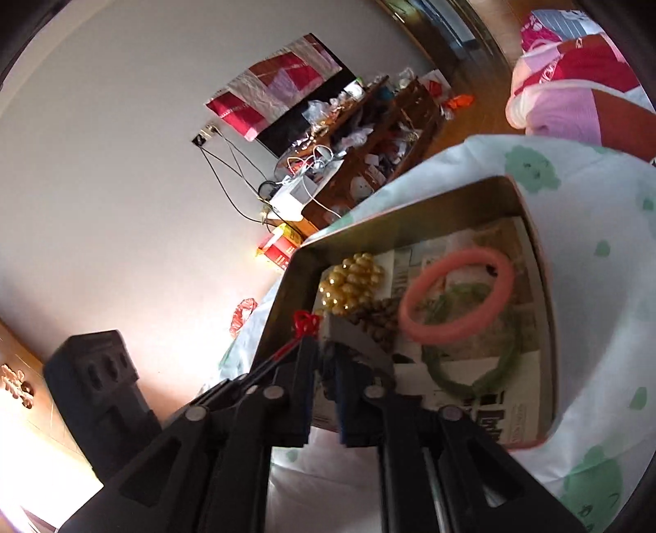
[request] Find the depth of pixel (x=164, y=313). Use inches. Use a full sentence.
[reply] Pixel (x=164, y=313) appears at a camera distance of 51.5 inches.
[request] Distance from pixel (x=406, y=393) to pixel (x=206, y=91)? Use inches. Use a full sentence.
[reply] Measured in 3D, the distance from pixel (x=206, y=91) to pixel (x=406, y=393) is 67.8 inches.
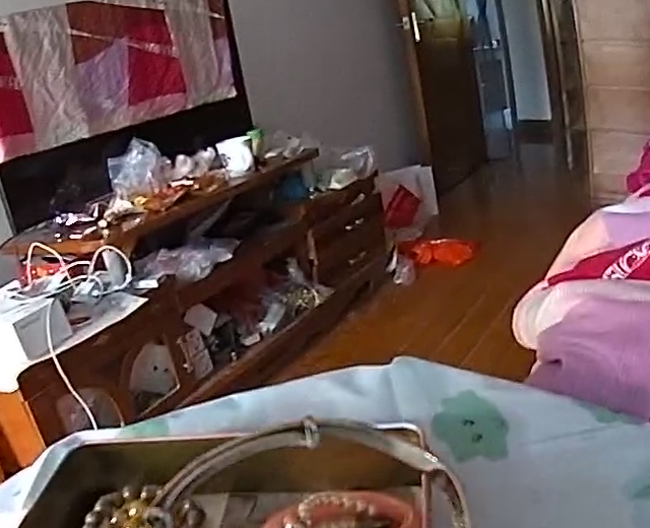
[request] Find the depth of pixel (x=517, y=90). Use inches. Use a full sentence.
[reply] Pixel (x=517, y=90) appears at a camera distance of 162.1 inches.
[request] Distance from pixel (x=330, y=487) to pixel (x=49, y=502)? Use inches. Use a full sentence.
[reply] Measured in 3D, the distance from pixel (x=49, y=502) to pixel (x=330, y=487) is 6.2 inches.
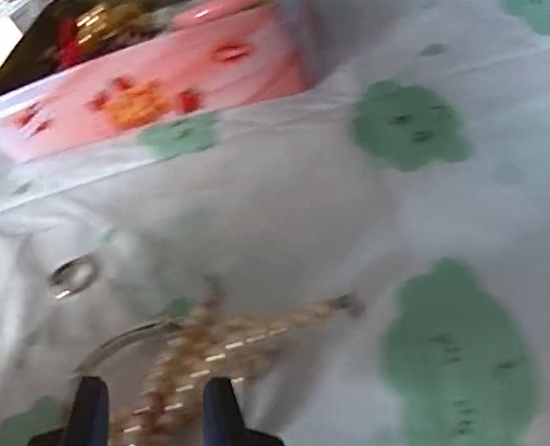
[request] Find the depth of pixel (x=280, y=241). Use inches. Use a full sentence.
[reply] Pixel (x=280, y=241) appears at a camera distance of 7.5 inches.
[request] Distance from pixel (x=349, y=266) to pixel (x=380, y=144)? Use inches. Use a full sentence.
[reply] Measured in 3D, the distance from pixel (x=380, y=144) to pixel (x=349, y=266) is 2.4 inches.
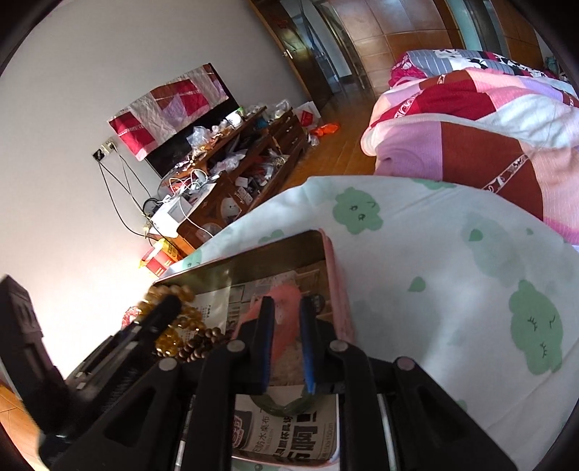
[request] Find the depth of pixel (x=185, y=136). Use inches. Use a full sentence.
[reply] Pixel (x=185, y=136) appears at a camera distance of 50.2 inches.
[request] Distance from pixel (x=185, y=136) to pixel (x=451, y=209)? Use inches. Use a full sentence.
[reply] Measured in 3D, the distance from pixel (x=451, y=209) to pixel (x=185, y=136) is 61.8 inches.
